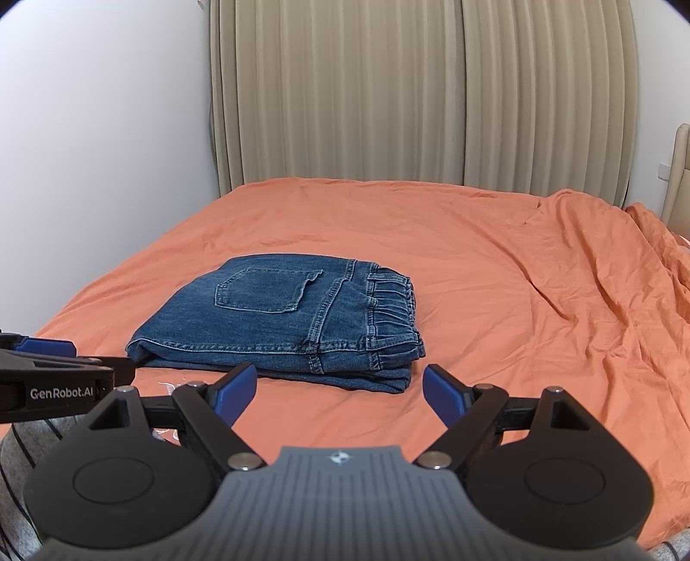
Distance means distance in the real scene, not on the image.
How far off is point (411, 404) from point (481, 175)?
0.866m

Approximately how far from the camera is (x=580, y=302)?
0.405m

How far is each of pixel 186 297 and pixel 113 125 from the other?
2.369 ft

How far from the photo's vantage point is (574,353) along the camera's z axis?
1.057ft

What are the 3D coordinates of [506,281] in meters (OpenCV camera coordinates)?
(0.249, -0.017, 0.459)

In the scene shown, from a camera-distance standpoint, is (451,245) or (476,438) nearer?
(476,438)

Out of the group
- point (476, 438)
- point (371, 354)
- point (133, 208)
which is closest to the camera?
point (476, 438)

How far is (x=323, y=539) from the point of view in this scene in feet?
0.120

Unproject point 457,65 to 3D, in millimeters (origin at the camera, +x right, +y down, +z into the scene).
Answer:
(329, -686, 744)

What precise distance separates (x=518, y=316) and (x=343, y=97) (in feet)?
2.765

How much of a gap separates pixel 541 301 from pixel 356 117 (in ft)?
2.587

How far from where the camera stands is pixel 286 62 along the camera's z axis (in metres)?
0.842

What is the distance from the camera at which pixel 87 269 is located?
0.664 m

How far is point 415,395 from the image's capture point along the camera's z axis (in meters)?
0.285

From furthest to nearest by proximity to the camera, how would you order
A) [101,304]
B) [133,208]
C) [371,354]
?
1. [133,208]
2. [101,304]
3. [371,354]

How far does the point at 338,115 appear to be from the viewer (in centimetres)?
90.6

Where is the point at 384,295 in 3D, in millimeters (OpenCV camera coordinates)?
(41, 4, 358)

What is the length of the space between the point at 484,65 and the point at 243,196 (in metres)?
0.823

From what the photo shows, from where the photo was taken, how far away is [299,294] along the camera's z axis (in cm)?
37.1

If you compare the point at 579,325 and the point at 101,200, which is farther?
the point at 101,200

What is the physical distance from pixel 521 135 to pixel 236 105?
960 mm

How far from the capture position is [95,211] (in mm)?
658

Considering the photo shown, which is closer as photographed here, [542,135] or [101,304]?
[101,304]
